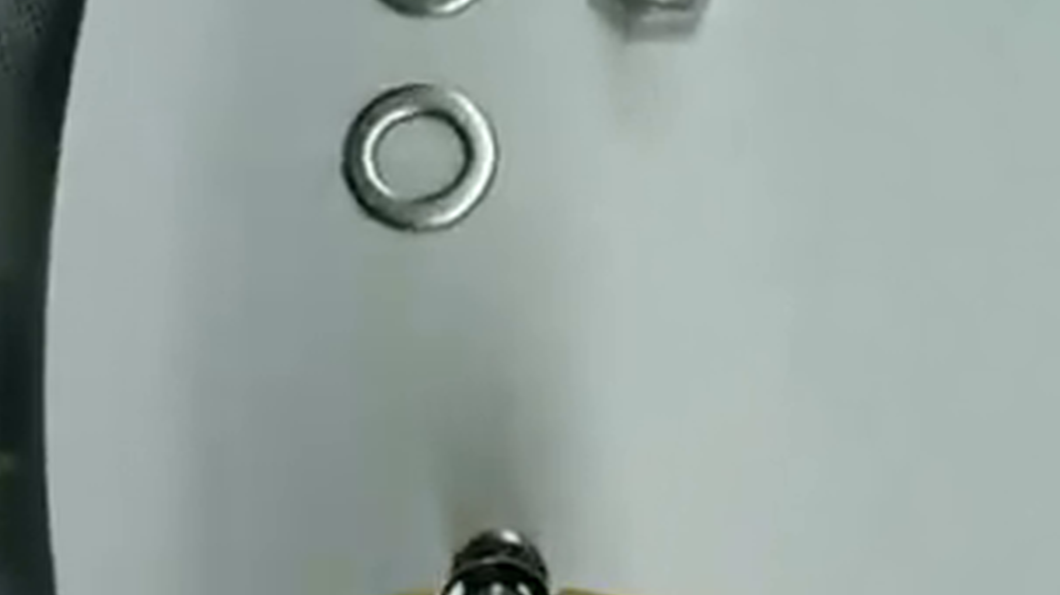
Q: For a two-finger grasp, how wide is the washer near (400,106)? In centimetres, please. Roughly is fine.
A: approx. 4 centimetres
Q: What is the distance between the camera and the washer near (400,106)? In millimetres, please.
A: approx. 177 millimetres
